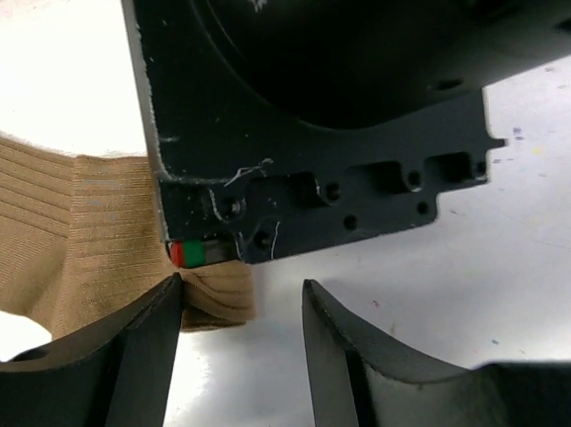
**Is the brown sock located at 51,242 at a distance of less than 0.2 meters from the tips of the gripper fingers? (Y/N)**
Y

